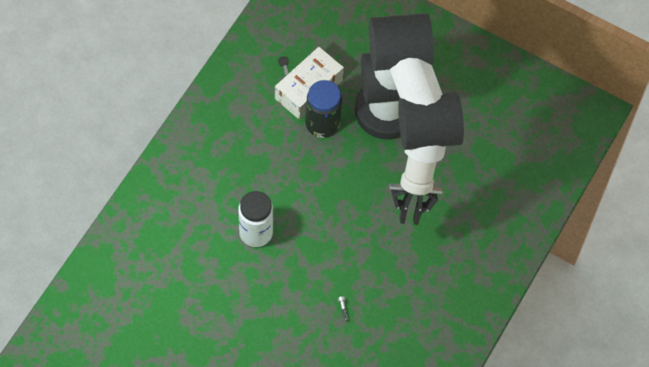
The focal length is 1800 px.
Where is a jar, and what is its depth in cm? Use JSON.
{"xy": [256, 219], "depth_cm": 349.4}
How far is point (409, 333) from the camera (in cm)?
354.6
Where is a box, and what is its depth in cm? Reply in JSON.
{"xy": [304, 78], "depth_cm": 371.8}
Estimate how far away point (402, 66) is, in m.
3.380
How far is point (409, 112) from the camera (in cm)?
337.7
